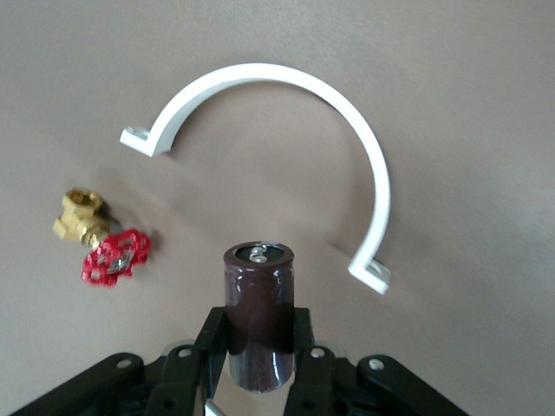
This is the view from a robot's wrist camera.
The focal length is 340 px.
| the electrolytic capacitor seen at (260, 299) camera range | 14 centimeters. |
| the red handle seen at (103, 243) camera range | 23 centimeters. |
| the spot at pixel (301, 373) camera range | 10 centimeters. |
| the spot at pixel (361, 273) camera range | 21 centimeters. |
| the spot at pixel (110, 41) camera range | 23 centimeters. |
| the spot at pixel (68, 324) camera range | 32 centimeters. |
